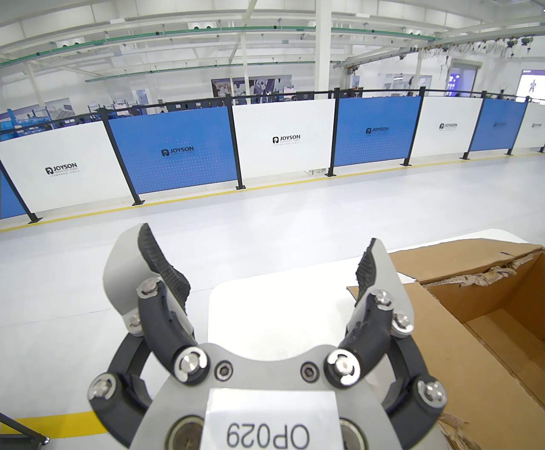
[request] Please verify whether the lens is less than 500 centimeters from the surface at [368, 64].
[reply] No
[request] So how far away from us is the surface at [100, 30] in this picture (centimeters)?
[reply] 531.4 centimeters
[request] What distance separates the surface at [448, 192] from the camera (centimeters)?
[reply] 231.1 centimeters
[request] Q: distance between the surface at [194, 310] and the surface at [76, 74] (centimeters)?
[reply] 1058.5 centimeters
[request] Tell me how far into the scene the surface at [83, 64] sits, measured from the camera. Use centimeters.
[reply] 670.4 centimeters
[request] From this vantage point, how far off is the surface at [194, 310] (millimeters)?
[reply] 1236 millimeters
